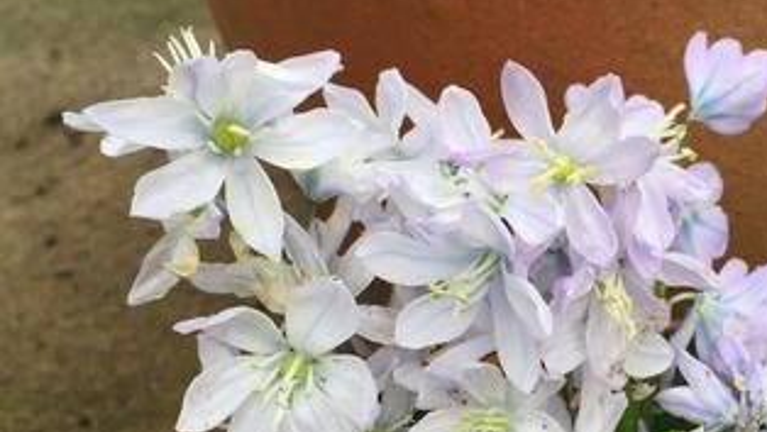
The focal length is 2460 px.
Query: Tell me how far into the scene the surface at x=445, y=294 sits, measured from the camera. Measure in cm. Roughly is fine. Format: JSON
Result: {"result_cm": 37}
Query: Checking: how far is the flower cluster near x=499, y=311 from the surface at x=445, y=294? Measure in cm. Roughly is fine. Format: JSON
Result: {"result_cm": 1}
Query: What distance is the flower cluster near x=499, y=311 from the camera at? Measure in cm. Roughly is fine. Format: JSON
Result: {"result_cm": 37}
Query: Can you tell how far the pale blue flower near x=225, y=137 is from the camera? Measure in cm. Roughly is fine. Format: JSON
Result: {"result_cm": 36}
